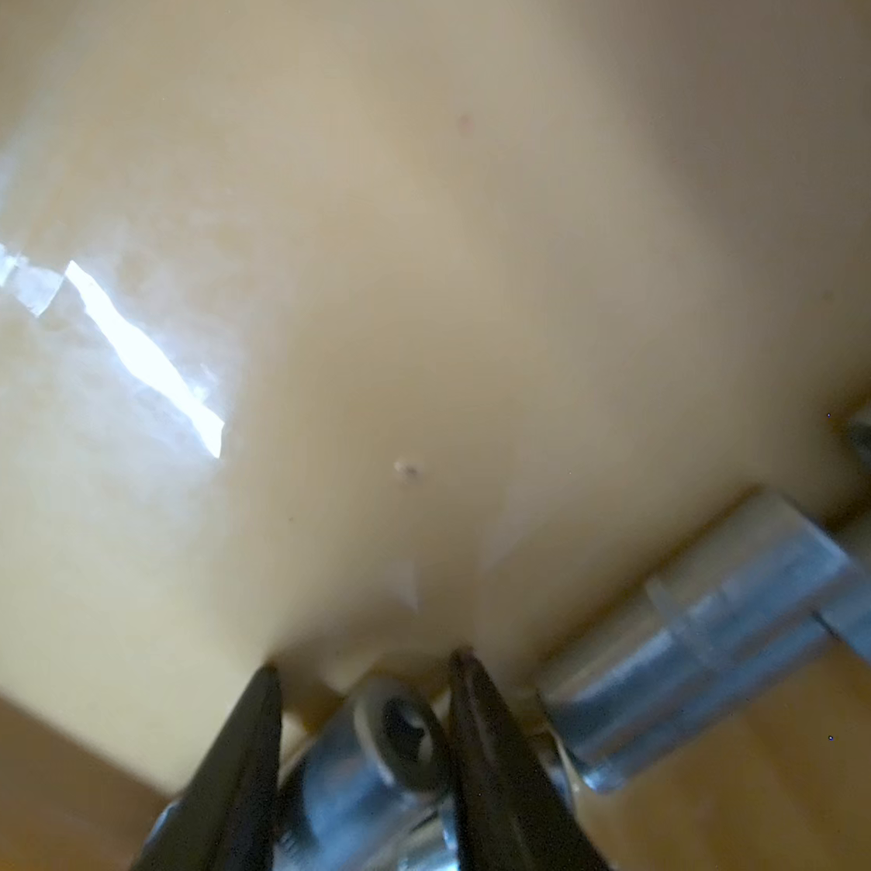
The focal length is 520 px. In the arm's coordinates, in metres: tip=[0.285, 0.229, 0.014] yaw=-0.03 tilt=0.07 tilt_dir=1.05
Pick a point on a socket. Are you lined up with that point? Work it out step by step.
Socket: pixel (384, 753)
Spot straight below the gripper: (380, 696)
Gap right in the picture ≈ 0.000 m
Gap up in the picture ≈ 0.009 m (as if seen from straight overhead; perspective puts the point's pixel below the landing spot)
Picture right, in the arm's axes = (cos(yaw), sin(yaw)) = (cos(-0.03), sin(-0.03)) = (1.000, -0.030)
Picture up, in the arm's axes = (-sin(yaw), cos(yaw)) = (0.030, 1.000)
Move = gap right · picture right + gap up · picture up = 0.000 · (1.000, -0.030) + 0.009 · (0.030, 1.000) = (0.000, 0.009) m
Goal = tip + move = (0.285, 0.229) + (0.000, 0.009) = (0.285, 0.238) m
Length of the move = √(0.000² + 0.009²) = 0.009 m
Lined up (within 0.02 m)? 0.009 < 0.02, so yes
